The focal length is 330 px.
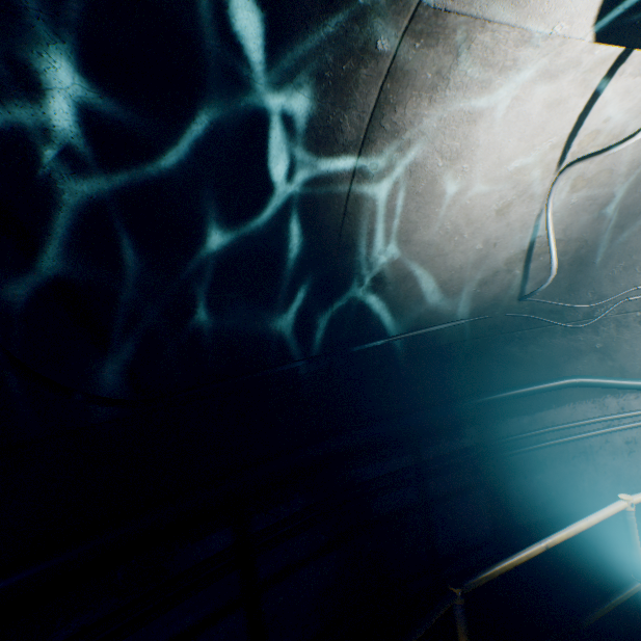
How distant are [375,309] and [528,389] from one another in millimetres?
1943

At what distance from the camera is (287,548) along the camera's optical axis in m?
2.58

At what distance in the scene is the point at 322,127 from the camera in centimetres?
173

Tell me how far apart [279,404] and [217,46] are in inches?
85.0

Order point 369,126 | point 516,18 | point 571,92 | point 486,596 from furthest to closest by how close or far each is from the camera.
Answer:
point 486,596 > point 571,92 > point 369,126 > point 516,18

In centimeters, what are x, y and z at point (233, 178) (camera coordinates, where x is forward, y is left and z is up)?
(172, 45, 74)

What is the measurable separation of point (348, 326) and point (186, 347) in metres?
1.31

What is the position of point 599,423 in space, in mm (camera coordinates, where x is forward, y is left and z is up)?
(3730, -3107, -1145)

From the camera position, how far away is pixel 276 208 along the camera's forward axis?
197 centimetres

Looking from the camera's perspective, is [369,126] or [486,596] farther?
[486,596]

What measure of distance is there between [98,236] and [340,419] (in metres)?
2.24

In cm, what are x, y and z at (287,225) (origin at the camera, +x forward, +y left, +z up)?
(209, 21, 60)

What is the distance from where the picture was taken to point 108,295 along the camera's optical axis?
1.73m

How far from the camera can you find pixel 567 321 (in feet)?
11.8

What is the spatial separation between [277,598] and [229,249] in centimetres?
259

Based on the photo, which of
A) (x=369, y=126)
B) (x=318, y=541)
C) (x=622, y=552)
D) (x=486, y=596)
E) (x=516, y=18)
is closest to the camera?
(x=516, y=18)

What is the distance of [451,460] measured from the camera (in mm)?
3333

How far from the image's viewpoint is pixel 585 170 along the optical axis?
2.67 m

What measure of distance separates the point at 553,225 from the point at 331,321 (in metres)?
2.19

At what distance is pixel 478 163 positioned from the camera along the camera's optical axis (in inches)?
91.7

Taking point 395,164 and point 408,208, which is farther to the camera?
point 408,208

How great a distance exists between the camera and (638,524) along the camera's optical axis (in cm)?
358

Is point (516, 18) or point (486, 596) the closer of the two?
point (516, 18)
